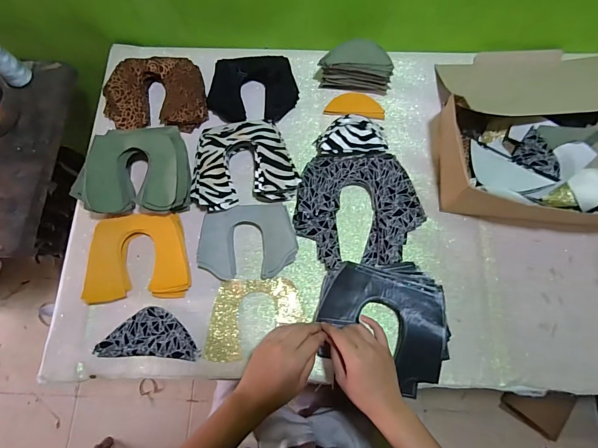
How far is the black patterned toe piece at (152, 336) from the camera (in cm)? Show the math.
Opposite edges: (92, 351), (199, 355)
Real size ≈ 16.6 cm
Size in pixels = √((199 − 92)² + (355 − 351)²) = 107 px
Focal length ≈ 330 px
Depth = focal length × real size ÷ size in pixels = 330 × 16.6 ÷ 107 = 51.2 cm
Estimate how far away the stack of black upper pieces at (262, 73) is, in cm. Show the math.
Opposite edges: (208, 91), (299, 92)
Real size ≈ 16.8 cm
Size in pixels = √((299 − 208)² + (92 − 91)²) = 91 px
Depth = focal length × real size ÷ size in pixels = 330 × 16.8 ÷ 91 = 60.9 cm
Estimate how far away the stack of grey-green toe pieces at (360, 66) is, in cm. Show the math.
Opposite edges: (318, 66), (393, 66)
Real size ≈ 13.7 cm
Size in pixels = 393 − 318 = 75 px
Depth = focal length × real size ÷ size in pixels = 330 × 13.7 ÷ 75 = 60.3 cm
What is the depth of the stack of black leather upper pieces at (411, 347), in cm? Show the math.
Opposite edges: (325, 277), (440, 374)
Real size ≈ 22.8 cm
Size in pixels = √((440 − 325)² + (374 − 277)²) = 150 px
Depth = focal length × real size ÷ size in pixels = 330 × 22.8 ÷ 150 = 50.2 cm
